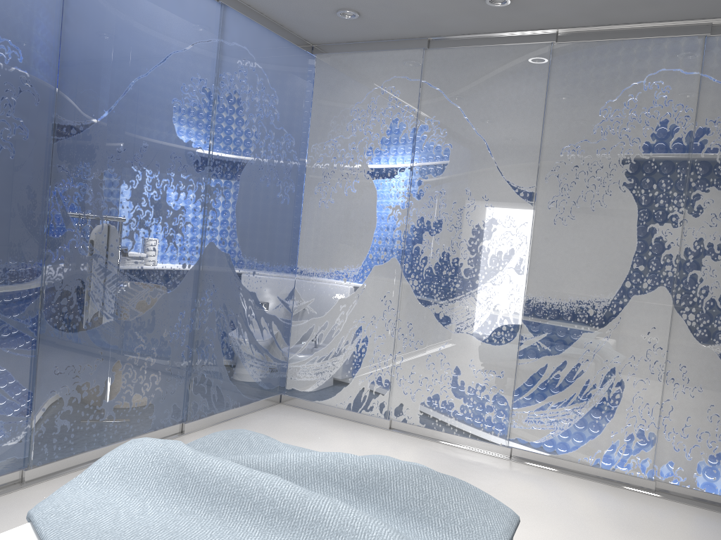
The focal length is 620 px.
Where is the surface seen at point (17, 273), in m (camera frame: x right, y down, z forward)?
(-1.58, 0.01, 2.87)

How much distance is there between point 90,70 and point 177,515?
2.24m

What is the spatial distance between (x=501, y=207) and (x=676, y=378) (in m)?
1.46

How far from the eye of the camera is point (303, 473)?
82.1 inches

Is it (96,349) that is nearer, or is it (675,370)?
(96,349)

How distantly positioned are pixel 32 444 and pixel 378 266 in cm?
240

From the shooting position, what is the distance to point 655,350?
3679 millimetres

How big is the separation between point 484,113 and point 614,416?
6.84ft

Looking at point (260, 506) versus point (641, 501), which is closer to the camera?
point (260, 506)

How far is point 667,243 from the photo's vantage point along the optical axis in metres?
3.65

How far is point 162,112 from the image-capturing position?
11.5ft

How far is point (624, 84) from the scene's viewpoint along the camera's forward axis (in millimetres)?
3757

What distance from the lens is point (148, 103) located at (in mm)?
3402

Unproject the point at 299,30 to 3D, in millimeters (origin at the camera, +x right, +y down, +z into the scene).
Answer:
(-429, -1690, 4401)

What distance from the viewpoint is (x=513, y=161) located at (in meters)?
4.04

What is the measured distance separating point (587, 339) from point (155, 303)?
2611 millimetres

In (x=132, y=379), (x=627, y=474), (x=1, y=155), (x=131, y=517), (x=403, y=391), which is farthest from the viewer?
(x=403, y=391)

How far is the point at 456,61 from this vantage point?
422cm

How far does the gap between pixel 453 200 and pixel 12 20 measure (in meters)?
2.69

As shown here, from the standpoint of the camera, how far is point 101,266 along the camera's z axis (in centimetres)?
325

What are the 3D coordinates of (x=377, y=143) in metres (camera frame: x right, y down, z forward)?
(0.12, -0.91, 4.46)

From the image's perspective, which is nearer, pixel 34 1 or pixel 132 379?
pixel 34 1

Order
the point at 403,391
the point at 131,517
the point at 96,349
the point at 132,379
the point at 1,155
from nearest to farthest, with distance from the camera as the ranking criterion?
the point at 131,517 → the point at 1,155 → the point at 96,349 → the point at 132,379 → the point at 403,391
